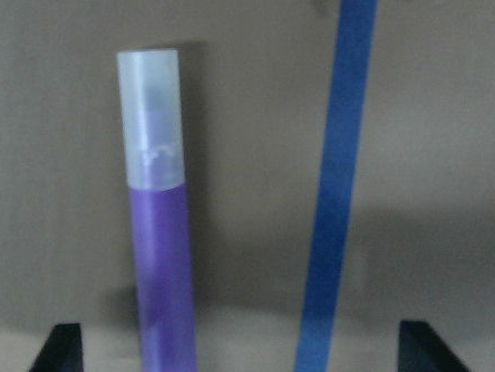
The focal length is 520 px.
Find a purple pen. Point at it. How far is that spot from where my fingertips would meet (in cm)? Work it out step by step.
Where the fingertips would meet: at (242, 330), depth: about 16.0 cm
Purple pen: at (148, 74), depth: about 13.4 cm
Forward = object depth - fingertip depth = 13.4 - 16.0 = -2.6 cm
Right of the fingertips: about -2.6 cm
Down from the fingertips: about -7.6 cm
Total distance = sqrt(forward^2 + right^2 + down^2) = sqrt((-2.6)^2 + (-2.6)^2 + (-7.6)^2) = 8.4 cm
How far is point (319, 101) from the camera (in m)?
0.143
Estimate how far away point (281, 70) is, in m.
0.141
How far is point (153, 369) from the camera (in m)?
0.147
